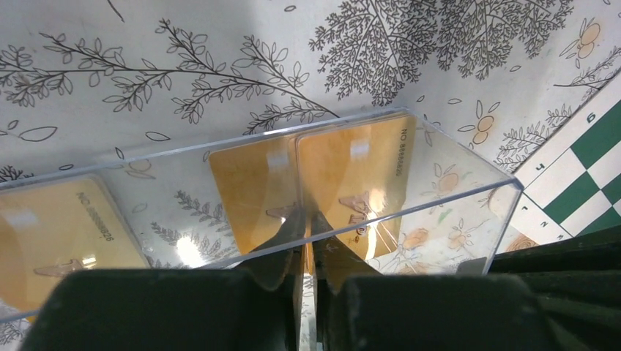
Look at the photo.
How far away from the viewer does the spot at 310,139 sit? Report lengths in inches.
5.3 in

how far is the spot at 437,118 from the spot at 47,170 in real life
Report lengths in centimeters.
16.2 cm

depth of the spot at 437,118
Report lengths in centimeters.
15.0 cm

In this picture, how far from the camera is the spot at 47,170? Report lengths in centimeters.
11.1 cm

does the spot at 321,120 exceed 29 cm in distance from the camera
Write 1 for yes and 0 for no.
0

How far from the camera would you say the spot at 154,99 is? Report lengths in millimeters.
109 mm

